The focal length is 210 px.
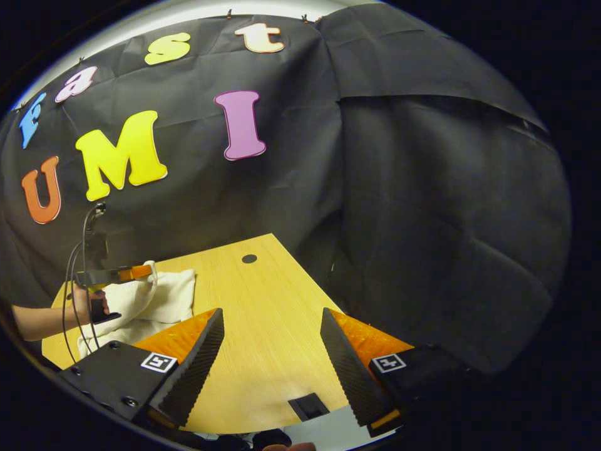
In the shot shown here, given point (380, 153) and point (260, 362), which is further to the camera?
point (380, 153)

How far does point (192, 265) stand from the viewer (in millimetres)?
640

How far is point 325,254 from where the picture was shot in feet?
3.312

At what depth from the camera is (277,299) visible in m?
0.498

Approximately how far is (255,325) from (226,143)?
0.647 metres

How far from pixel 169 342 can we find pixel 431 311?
31.59 inches

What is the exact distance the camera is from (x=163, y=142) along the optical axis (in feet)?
1.652

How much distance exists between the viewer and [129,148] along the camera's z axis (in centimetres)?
44.7

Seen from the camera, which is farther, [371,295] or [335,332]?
[371,295]

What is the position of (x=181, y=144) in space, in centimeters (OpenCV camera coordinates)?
(-39.1, -32.0, 53.9)

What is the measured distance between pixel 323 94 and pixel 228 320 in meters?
0.961

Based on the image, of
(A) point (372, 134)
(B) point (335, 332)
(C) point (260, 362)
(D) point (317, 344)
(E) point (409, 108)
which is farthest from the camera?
(A) point (372, 134)

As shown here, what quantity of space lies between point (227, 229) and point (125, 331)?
571mm

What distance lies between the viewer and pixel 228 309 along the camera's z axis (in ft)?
1.493

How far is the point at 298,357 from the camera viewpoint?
32.7cm

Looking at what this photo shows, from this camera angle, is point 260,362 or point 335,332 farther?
point 260,362

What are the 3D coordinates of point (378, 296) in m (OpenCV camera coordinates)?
(0.363, 0.356, 0.808)

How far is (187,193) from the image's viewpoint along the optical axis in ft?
2.041

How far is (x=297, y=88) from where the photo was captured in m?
0.620

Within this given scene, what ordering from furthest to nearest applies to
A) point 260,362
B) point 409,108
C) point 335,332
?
1. point 409,108
2. point 260,362
3. point 335,332

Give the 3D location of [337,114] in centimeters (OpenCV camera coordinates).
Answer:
(17.2, -52.0, 70.7)

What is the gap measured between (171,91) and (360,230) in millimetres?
972

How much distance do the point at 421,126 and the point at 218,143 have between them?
26.13 inches
